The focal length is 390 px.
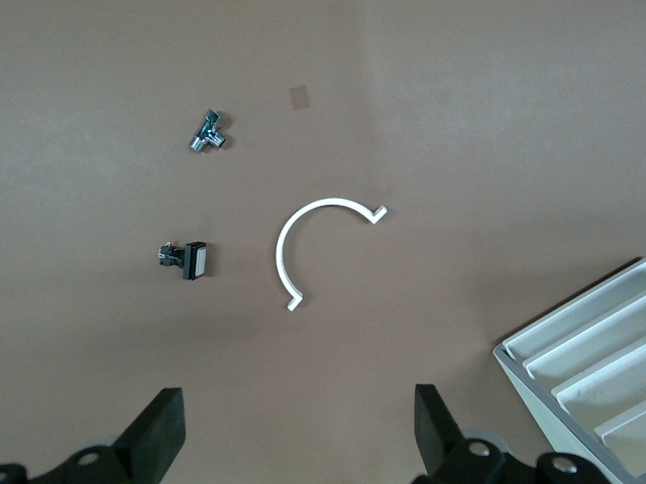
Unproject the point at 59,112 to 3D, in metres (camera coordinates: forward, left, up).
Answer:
(0.530, 0.366, 0.184)

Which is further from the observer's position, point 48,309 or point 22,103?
point 48,309

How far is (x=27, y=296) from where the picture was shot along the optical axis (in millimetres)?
573

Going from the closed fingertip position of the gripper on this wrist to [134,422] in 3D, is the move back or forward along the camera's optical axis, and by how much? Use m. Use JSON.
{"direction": "back", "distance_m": 0.042}

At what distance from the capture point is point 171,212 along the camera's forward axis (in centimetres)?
55.5

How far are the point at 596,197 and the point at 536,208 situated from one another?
0.286 feet

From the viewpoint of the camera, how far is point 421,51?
1.716 ft

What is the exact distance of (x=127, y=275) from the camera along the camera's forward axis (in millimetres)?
570

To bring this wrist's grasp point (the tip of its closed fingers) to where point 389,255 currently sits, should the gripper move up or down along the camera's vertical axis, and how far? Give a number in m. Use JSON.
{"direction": "up", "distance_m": 0.049}

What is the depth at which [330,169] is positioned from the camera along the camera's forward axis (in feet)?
1.798

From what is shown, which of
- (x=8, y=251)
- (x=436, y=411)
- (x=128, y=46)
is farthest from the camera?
(x=8, y=251)

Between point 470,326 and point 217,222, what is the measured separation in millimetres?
406

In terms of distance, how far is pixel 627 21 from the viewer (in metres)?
0.520

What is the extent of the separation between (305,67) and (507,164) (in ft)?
1.023

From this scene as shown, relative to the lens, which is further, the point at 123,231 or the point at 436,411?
the point at 123,231

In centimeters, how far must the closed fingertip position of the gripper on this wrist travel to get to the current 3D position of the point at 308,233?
40.7

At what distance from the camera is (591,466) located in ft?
0.311

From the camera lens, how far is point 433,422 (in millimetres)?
121

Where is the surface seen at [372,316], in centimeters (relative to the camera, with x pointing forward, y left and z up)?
(58.5, -7.0, -10.4)

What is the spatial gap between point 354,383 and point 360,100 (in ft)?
1.371

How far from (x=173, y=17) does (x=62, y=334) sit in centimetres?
48.2

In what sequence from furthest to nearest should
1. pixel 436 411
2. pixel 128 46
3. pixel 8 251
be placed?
pixel 8 251 > pixel 128 46 > pixel 436 411

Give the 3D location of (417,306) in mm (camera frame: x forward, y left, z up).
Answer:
(583, -136, -89)

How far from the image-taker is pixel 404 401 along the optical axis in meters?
0.610

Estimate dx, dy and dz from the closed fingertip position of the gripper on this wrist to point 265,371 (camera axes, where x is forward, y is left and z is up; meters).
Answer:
(0.434, 0.082, -0.130)

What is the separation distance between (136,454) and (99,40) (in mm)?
578
